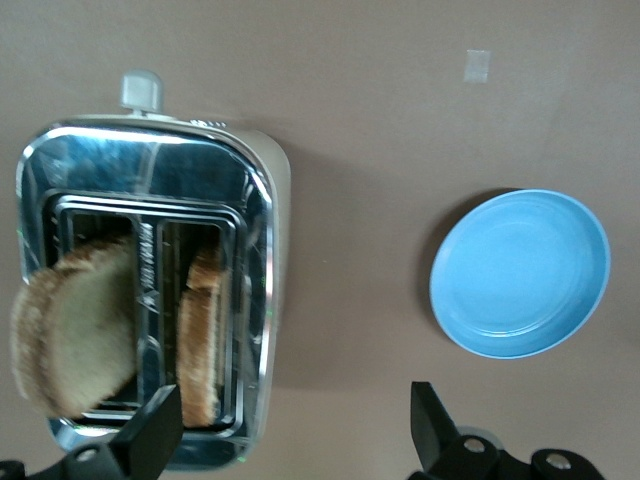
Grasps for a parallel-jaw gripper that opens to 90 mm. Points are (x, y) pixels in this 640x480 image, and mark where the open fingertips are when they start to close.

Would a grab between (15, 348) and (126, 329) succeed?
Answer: Yes

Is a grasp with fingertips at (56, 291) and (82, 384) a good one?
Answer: No

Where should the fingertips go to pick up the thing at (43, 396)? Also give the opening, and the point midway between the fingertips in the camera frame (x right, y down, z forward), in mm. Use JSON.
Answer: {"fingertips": [[10, 329], [127, 337]], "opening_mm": 67, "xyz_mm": [-151, 53, 229]}

